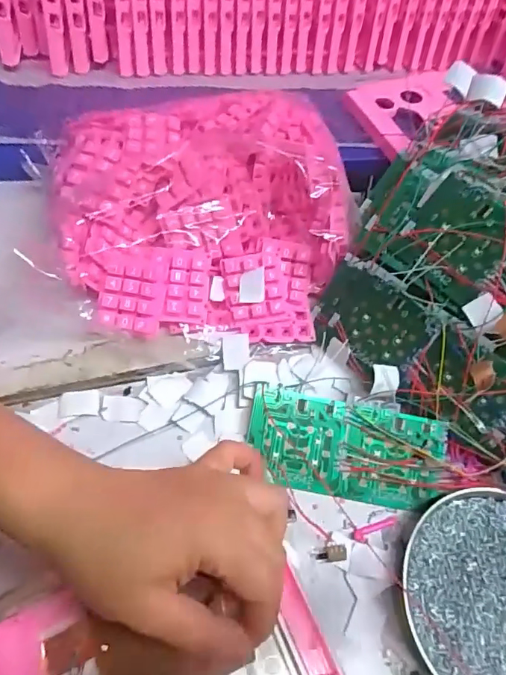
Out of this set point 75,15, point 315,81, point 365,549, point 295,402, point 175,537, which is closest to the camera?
point 175,537

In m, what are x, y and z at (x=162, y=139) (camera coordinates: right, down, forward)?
(-0.071, -0.154, 0.386)

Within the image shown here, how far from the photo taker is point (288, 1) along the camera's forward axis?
51.4 cm

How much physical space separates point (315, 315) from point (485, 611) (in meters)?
0.233

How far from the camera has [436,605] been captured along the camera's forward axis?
31.7cm

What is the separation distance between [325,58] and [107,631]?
60.6cm

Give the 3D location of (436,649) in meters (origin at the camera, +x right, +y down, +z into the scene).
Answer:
(0.112, 0.190, 0.303)

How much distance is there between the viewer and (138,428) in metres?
0.368

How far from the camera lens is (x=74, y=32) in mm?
510

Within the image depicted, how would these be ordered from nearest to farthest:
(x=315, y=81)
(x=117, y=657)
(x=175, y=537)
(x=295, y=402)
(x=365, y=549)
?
(x=175, y=537) → (x=117, y=657) → (x=365, y=549) → (x=295, y=402) → (x=315, y=81)

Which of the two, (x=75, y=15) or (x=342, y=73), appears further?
(x=342, y=73)

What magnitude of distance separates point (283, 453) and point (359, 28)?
1.582ft

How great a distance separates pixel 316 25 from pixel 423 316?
37.9 centimetres

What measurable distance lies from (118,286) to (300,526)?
21.7 centimetres

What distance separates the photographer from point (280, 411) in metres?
0.368

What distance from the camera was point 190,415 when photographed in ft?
1.233

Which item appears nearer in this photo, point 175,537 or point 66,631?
point 175,537

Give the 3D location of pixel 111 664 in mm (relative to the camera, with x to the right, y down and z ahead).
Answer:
(-75, 172, 262)

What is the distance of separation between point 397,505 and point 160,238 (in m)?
0.269

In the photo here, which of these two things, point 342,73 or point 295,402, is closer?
point 295,402

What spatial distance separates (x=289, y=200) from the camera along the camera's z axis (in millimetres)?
408

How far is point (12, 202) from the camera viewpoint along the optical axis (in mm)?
464

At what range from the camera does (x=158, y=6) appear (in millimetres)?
507
